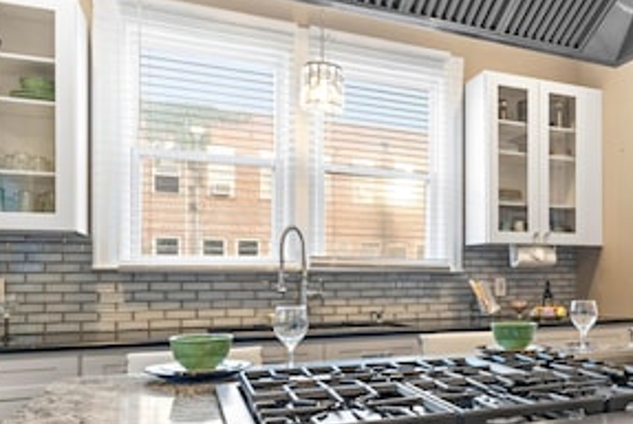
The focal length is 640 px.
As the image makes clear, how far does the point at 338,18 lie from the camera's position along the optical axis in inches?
165

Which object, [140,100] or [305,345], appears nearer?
[305,345]

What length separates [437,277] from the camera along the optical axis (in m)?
4.25

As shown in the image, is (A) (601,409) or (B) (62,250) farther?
(B) (62,250)

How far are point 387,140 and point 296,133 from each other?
0.58 metres

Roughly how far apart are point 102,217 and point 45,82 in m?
0.67

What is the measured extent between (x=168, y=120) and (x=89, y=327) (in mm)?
1192

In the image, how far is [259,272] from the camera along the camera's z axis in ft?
12.8

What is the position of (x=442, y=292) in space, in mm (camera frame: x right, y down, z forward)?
(854, 539, 4241)

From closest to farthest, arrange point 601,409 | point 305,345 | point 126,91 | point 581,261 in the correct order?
point 601,409, point 305,345, point 126,91, point 581,261

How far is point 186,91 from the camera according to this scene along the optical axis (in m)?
3.92

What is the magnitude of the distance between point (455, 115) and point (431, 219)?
0.70 meters

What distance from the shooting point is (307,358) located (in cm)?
310

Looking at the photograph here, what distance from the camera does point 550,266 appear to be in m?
4.46

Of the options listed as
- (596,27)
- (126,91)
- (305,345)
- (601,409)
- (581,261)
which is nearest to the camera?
(601,409)

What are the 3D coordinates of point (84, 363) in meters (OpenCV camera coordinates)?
(-0.98, 0.68, 3.03)

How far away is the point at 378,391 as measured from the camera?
4.24 feet

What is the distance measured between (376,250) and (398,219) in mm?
258

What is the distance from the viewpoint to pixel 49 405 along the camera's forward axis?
1453mm

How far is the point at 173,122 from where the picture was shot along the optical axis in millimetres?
3889

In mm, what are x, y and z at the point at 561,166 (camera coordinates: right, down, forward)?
(1698, -330, 4281)

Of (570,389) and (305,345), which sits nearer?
(570,389)

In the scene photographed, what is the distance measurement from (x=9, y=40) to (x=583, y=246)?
3480mm
